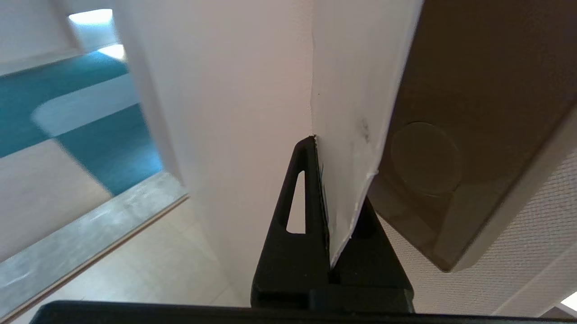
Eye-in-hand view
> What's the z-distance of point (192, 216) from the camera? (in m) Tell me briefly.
The picture puts point (192, 216) at a depth of 1.27m.
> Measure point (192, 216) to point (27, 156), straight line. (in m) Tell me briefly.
The Euclidean distance from point (192, 216) to point (27, 156) measures 1.09m.
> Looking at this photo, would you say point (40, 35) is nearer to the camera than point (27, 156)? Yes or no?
No.
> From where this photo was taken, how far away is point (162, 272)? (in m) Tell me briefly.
From the lens, point (162, 272) is about 1.07m away.
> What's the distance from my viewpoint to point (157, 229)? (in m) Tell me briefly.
From the viewpoint of this photo, point (157, 229) is 1.21m away.
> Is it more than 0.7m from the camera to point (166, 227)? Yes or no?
Yes.
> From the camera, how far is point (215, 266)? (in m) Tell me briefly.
The distance between the lens and point (215, 266) is 1.08m.
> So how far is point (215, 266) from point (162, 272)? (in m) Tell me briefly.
From point (215, 266) to point (162, 272) it is 0.19m.
